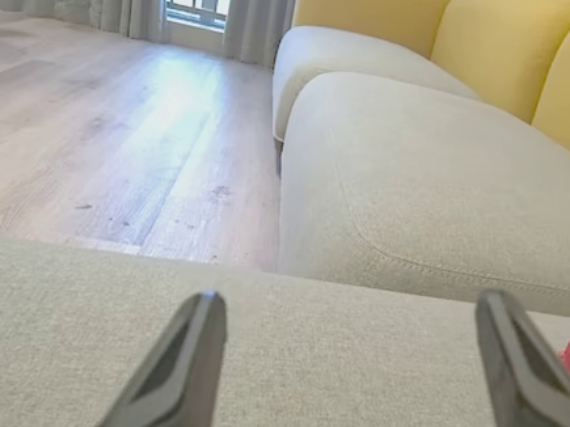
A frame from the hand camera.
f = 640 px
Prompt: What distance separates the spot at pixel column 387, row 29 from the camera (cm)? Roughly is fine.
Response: Approx. 275cm.

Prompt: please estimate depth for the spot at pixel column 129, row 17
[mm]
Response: Approx. 3585mm.

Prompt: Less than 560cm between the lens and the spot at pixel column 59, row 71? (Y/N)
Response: Y.

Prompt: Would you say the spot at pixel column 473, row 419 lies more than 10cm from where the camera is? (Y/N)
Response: Y.

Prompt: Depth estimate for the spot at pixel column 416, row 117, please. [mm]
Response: Approx. 1117mm.

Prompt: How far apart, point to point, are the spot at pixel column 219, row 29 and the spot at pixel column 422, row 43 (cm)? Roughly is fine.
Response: Approx. 139cm.

